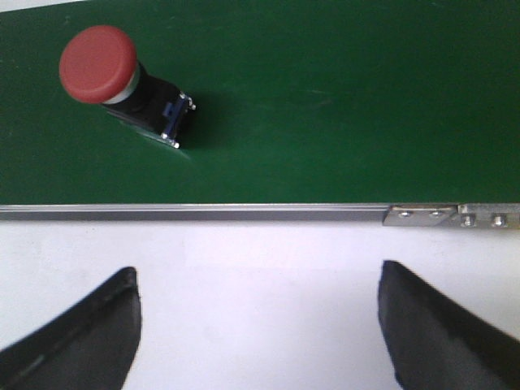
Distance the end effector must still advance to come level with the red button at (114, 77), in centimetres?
Around 8.0 cm
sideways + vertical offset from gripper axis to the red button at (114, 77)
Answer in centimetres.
Left by 6.5 cm, up by 5.4 cm
